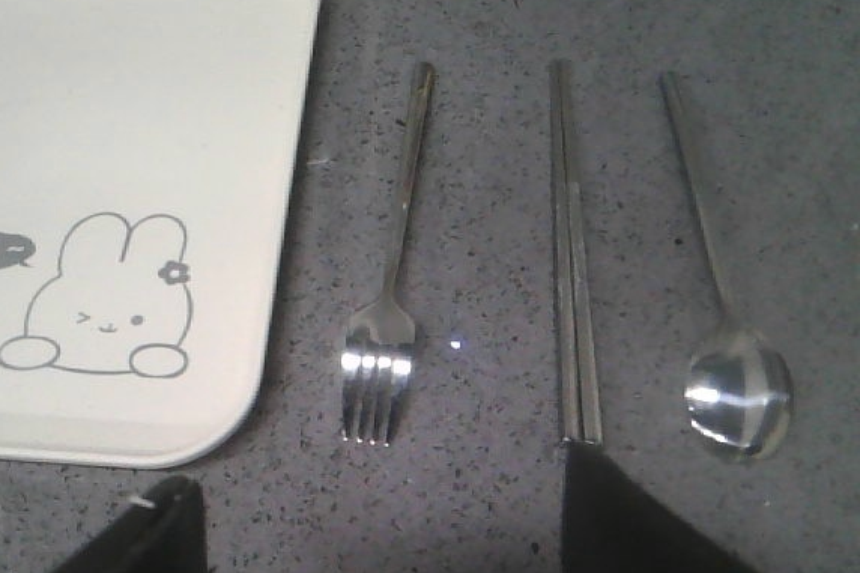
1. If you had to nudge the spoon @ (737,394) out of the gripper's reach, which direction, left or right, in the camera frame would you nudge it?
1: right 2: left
1: right
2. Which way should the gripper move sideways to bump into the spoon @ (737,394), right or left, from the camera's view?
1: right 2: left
1: right
